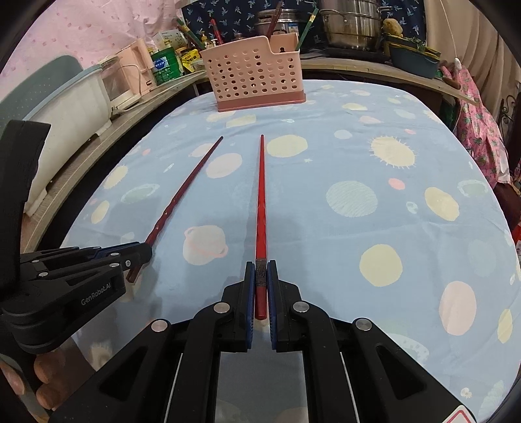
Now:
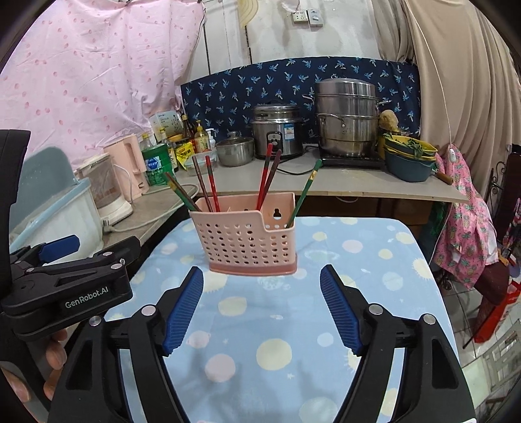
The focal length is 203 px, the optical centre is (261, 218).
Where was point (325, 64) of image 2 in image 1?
out of view
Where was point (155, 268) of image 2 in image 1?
[163, 125]
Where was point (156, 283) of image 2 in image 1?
[164, 133]
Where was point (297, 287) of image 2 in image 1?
[308, 107]
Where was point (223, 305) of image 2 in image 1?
[231, 122]
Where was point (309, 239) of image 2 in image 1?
[317, 87]
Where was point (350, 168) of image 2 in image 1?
[356, 59]
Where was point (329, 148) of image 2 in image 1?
[333, 43]
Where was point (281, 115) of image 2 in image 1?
[285, 15]
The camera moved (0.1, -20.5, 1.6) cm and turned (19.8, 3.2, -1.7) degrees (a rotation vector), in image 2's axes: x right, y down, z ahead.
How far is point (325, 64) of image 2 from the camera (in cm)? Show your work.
Match in image 1: out of view, so can't triangulate
Estimated depth ≈ 81.6 cm
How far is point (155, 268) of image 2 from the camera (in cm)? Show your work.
Match in image 1: (163, 125)
Lens distortion: too large to triangulate
Estimated depth ≈ 43.9 cm
